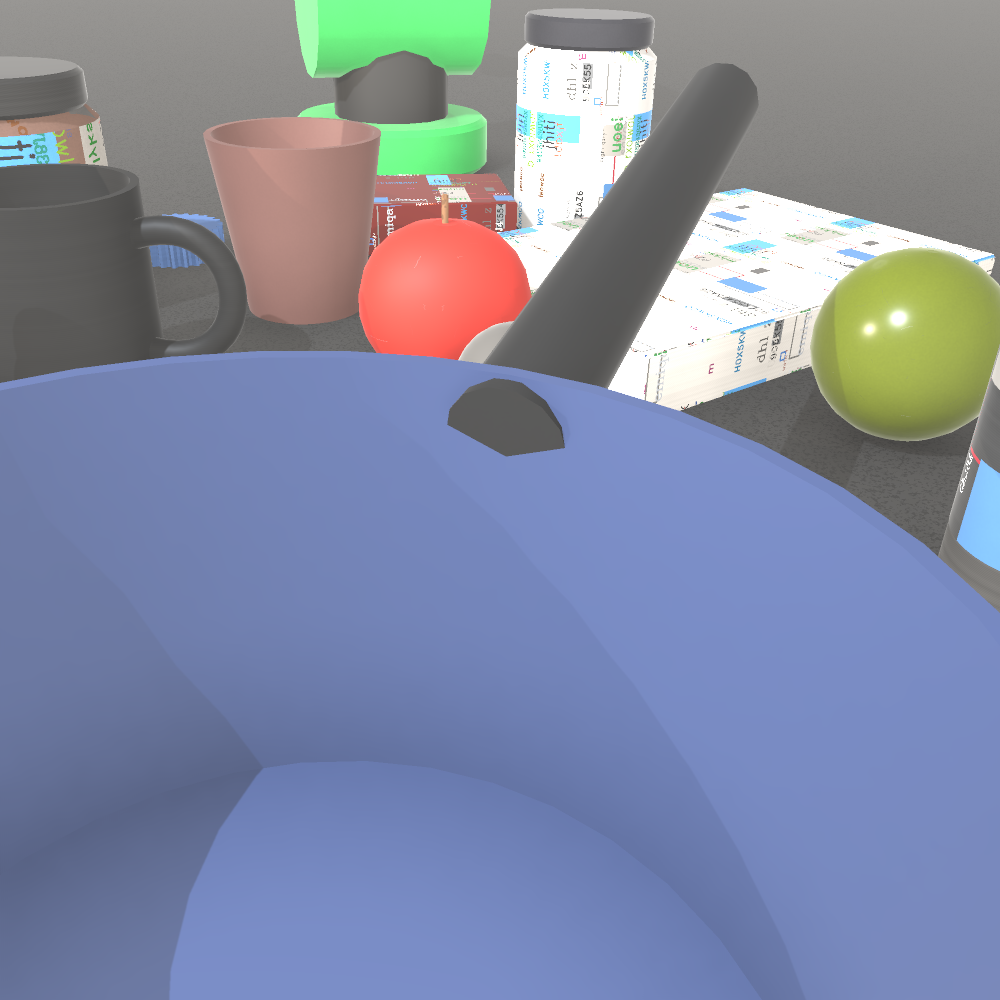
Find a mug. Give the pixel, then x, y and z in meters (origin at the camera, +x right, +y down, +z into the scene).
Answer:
(95, 272), at (-0.135, -0.076, 0.332)

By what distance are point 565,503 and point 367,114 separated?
588mm

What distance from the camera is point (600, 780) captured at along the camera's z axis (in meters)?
0.191

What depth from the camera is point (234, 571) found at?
18.6 cm

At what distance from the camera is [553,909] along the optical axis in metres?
0.182

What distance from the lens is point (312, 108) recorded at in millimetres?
733

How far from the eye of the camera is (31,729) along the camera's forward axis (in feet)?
0.590

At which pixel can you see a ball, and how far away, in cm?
[908,343], 31.9 cm

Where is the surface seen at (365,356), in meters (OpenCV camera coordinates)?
(-0.023, -0.024, 0.169)

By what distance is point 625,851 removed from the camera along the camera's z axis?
0.193 metres

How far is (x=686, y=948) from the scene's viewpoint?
17.5 cm

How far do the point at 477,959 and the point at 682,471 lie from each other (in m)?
0.092

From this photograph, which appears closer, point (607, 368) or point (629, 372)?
point (607, 368)

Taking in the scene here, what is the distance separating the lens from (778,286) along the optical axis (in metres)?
0.425

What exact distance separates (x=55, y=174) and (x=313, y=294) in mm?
112

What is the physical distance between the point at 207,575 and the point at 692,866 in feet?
0.338

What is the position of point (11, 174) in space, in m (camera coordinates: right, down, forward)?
(-0.178, -0.119, 0.363)

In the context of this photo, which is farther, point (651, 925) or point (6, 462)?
point (651, 925)

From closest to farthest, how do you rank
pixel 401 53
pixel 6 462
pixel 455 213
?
pixel 6 462, pixel 455 213, pixel 401 53
